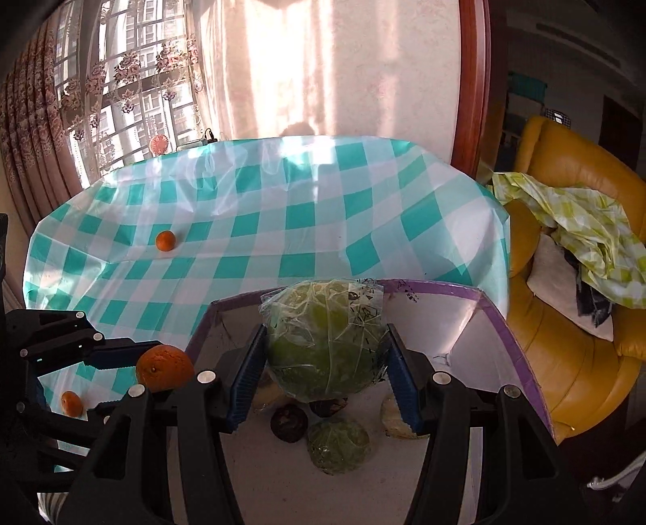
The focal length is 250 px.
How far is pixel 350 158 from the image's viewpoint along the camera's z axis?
0.456 m

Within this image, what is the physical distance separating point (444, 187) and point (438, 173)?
36 mm

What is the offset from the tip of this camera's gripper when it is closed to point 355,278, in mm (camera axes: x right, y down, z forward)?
(45, -21, 243)

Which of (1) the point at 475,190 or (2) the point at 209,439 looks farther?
(1) the point at 475,190

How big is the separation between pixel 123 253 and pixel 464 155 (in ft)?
2.786

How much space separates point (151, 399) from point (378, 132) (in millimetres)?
794

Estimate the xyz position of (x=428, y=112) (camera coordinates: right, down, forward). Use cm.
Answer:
(26.8, -40.1, 51.2)

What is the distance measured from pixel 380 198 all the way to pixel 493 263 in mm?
232

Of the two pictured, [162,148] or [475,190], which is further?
[162,148]

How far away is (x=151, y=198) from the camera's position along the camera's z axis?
494mm

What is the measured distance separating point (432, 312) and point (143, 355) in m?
0.233

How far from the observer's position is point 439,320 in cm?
22.1

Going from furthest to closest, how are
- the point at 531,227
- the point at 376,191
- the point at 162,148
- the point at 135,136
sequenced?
the point at 135,136
the point at 162,148
the point at 531,227
the point at 376,191

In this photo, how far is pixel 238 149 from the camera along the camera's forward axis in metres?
0.471

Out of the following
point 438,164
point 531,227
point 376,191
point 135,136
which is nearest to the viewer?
point 438,164

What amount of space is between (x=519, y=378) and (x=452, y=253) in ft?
0.509

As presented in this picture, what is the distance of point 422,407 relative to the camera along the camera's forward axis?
0.065m

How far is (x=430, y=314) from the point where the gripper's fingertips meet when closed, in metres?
0.134

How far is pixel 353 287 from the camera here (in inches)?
4.32

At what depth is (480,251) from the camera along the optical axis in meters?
0.219

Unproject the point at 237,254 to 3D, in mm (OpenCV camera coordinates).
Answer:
(-155, -24, 422)

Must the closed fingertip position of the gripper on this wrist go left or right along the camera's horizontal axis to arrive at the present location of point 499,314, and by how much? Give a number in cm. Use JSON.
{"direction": "right", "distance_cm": 14.2}

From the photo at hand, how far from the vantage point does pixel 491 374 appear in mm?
168

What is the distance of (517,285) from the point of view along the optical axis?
0.589m

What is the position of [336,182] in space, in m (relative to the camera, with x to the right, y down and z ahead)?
(0.022, -0.165, 0.459)

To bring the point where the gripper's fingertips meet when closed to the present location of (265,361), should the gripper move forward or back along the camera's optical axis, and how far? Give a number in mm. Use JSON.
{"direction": "back", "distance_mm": 23}

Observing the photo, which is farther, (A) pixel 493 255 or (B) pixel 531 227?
(B) pixel 531 227
